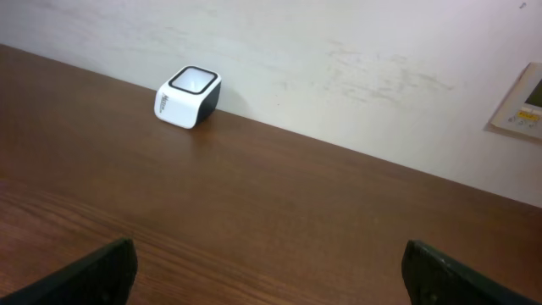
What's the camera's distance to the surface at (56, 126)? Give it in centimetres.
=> Its depth is about 43.4 cm.
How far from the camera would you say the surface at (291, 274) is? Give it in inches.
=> The surface at (291, 274) sits about 11.7 in away.
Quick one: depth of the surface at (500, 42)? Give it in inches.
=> Estimated at 18.8 in.
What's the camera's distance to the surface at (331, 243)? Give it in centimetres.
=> Close to 35.3 cm.
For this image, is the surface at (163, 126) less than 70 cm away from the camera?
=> yes
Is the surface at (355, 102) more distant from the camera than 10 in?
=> yes
